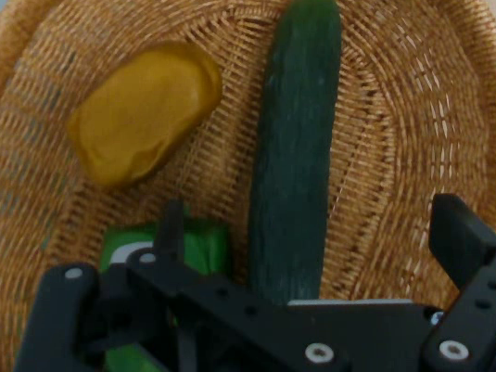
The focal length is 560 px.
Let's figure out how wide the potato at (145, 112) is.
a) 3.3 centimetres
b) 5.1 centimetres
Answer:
b)
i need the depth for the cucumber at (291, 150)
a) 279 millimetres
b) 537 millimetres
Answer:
a)
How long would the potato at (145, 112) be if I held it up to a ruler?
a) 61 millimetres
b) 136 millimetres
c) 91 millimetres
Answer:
c)
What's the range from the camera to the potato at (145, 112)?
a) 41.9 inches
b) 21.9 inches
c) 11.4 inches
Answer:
c)
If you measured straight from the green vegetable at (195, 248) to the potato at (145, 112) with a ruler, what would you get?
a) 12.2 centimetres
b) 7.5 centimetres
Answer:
b)
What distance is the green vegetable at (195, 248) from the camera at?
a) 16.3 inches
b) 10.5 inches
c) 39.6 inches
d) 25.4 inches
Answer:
b)
